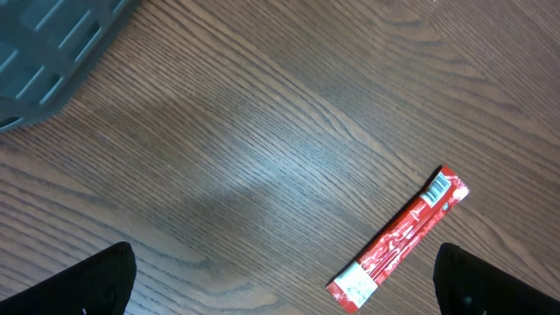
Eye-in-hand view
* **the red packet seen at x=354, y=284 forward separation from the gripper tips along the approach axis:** 96 mm
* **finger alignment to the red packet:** right by 62 mm, down by 128 mm
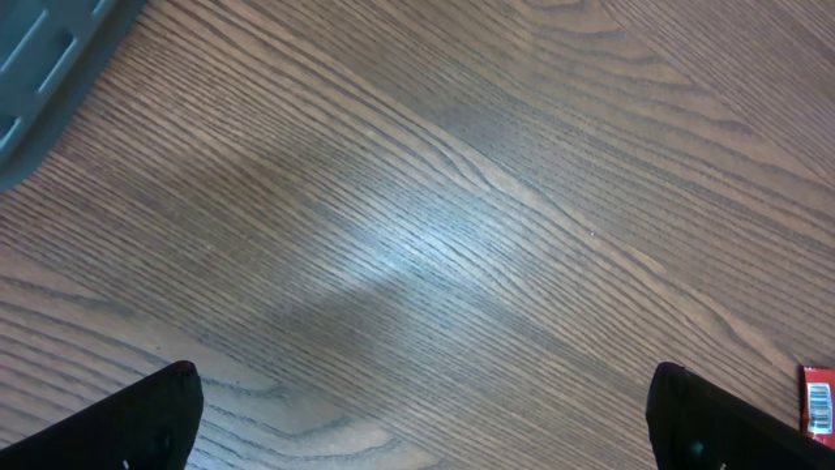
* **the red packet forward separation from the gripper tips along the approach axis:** 136 mm
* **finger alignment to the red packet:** right by 274 mm, down by 171 mm
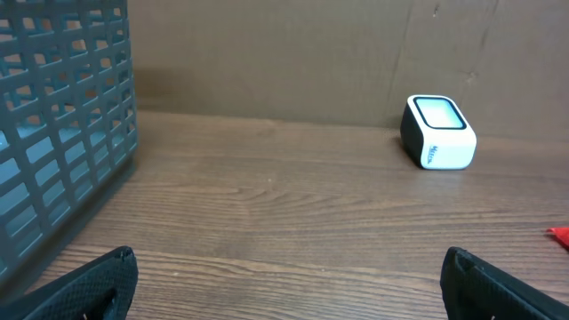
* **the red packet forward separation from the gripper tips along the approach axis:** 199 mm
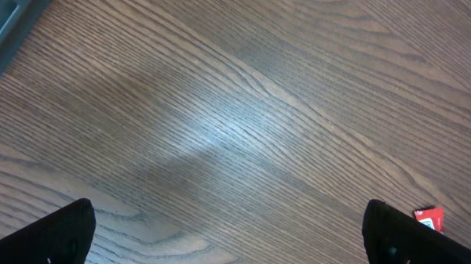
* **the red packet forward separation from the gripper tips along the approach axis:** 137 mm
